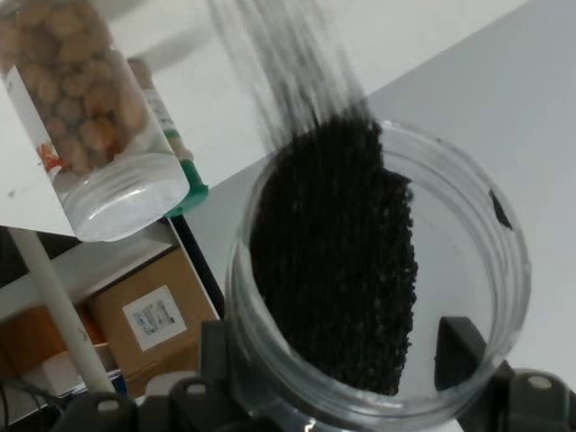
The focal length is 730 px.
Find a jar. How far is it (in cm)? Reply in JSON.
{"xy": [115, 172], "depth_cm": 35.4}
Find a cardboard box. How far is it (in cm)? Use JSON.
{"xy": [149, 315], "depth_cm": 140.9}
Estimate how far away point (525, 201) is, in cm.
84.9
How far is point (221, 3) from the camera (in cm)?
47.1
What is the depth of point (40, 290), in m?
1.245
